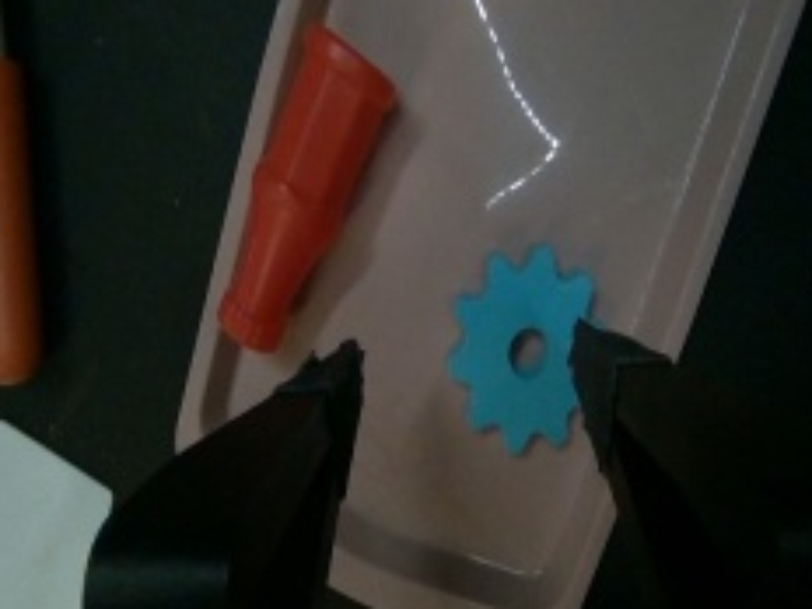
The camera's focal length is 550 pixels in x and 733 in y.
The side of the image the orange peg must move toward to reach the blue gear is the right.
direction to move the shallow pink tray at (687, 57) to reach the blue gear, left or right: left
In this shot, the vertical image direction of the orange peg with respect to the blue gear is up.
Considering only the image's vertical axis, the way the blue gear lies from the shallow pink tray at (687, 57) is down.
